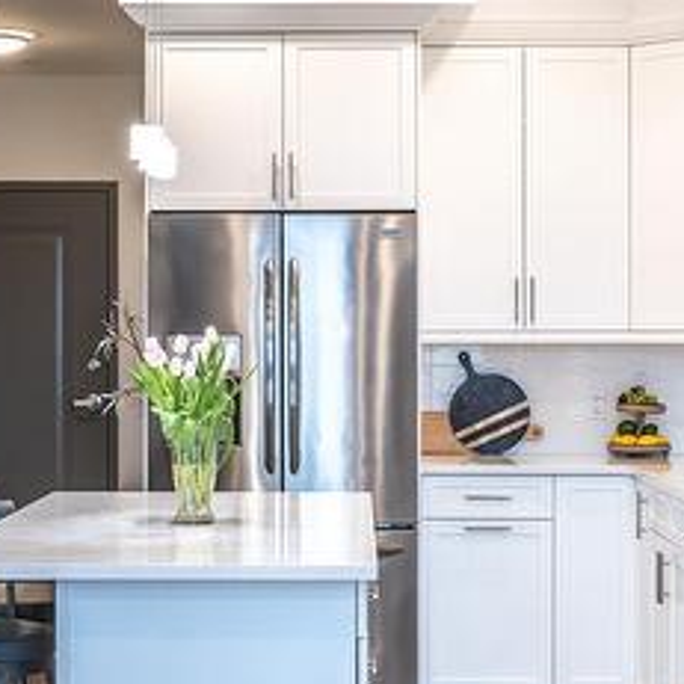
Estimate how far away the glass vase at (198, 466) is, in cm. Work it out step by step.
Edges: (199, 420), (199, 524)
Real size: about 25.3 cm
Size in the image = 524 - 420 = 104 px
Focal length: about 1470 px
Distance from the camera = focal length * real size / size in the image = 1470 * 25.3 / 104 = 357.6 cm
